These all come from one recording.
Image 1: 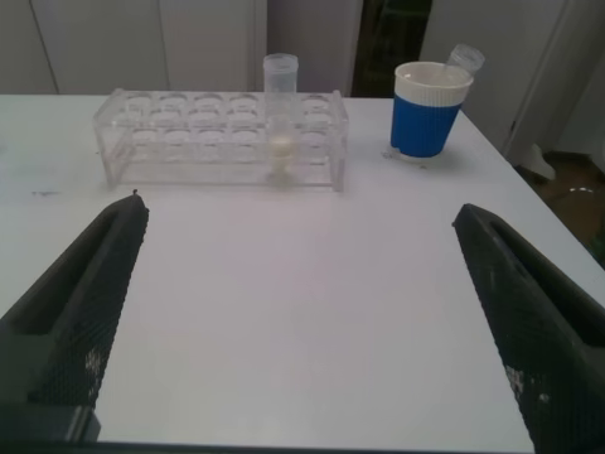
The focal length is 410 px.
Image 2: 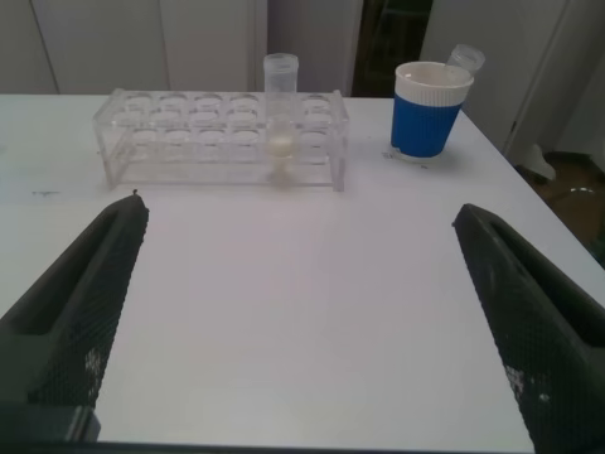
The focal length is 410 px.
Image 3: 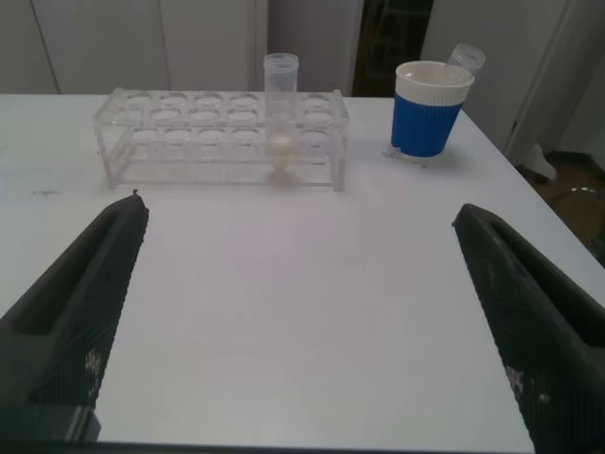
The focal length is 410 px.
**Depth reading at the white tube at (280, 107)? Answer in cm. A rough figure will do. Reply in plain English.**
The image puts the white tube at (280, 107) at a depth of 38 centimetres.

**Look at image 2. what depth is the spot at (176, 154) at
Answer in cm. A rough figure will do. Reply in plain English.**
The spot at (176, 154) appears at a camera distance of 42 centimetres.

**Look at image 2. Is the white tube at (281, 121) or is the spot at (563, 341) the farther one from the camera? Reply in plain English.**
Out of the white tube at (281, 121) and the spot at (563, 341), the one further from the camera is the white tube at (281, 121).

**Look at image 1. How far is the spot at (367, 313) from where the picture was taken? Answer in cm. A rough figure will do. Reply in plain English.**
The spot at (367, 313) sits 30 centimetres from the camera.

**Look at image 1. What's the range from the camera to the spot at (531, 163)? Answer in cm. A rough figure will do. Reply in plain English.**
Judging by eye, the spot at (531, 163) is 178 centimetres from the camera.

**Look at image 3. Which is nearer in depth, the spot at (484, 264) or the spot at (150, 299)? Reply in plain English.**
Comparing the spot at (484, 264) and the spot at (150, 299), the smaller distance from the camera belongs to the spot at (484, 264).

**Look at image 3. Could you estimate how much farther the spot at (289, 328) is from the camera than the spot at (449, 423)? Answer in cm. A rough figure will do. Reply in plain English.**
Seen from the camera, the spot at (289, 328) lies further off than the spot at (449, 423) by about 4 centimetres.

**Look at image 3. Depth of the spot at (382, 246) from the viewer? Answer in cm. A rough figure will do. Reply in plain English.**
Looking through the camera, the spot at (382, 246) is about 36 centimetres away.

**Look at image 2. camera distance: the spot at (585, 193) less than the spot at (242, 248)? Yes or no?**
No

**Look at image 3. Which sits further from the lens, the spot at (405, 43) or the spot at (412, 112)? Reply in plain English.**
From the camera's viewpoint, the farther of the spot at (412, 112) and the spot at (405, 43) is the spot at (405, 43).

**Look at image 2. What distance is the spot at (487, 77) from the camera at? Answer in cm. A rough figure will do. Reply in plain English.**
The spot at (487, 77) appears at a camera distance of 153 centimetres.

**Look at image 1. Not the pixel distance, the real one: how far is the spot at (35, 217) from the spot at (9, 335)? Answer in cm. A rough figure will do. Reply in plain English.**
Measured point to point, the spot at (35, 217) and the spot at (9, 335) are 35 centimetres apart.

